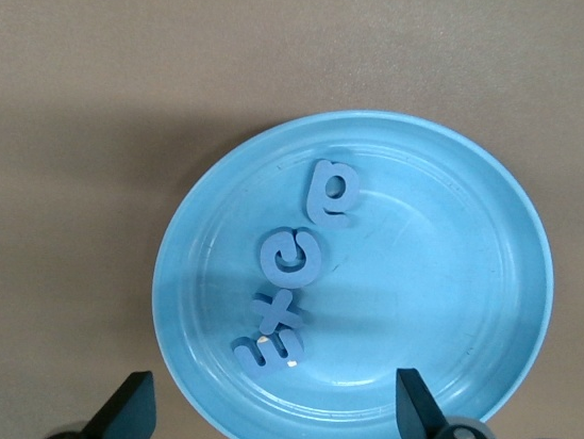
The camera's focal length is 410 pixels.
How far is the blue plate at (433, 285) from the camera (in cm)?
19.9
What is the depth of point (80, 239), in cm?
21.6
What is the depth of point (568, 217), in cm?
21.5
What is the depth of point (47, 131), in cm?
19.9
